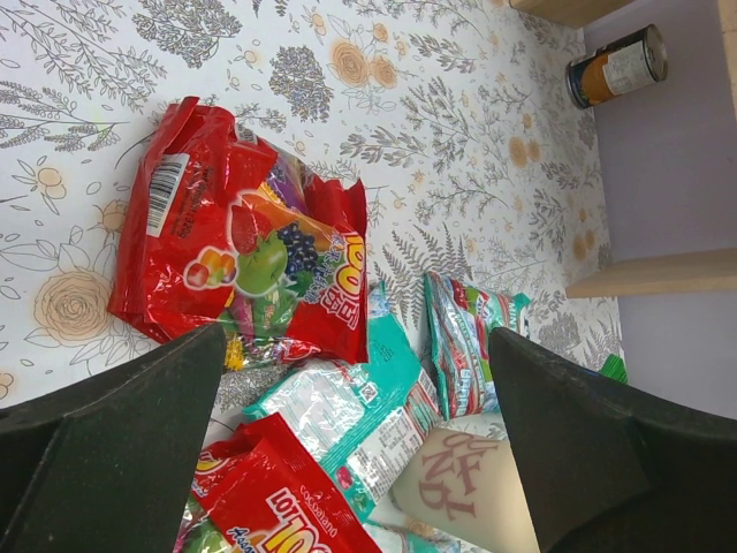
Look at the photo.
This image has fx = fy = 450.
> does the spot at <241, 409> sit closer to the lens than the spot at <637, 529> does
no
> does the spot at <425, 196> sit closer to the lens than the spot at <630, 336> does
yes
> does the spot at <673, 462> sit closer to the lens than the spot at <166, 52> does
yes
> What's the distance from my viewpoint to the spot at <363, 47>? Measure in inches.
15.8
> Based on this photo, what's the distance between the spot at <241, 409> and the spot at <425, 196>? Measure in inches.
10.2
